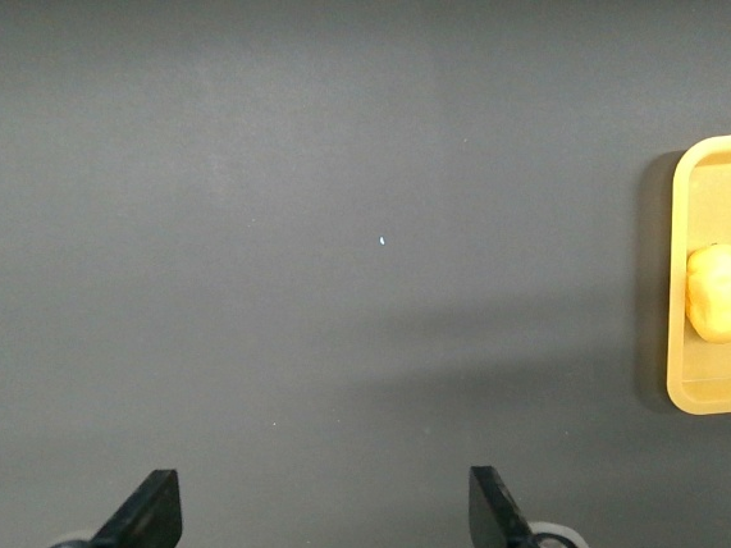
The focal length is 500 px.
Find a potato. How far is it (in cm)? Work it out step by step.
Position in the image: (723, 292)
Opposite edges: (723, 243), (723, 342)
Size in pixels = 342 − 243 = 99 px
Real size ≈ 9.1 cm
Distance = focal length × real size ÷ size in pixels = 500 × 9.1 ÷ 99 = 46.0 cm
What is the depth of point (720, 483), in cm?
53.4
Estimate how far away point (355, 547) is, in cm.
55.0
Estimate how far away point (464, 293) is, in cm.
49.5
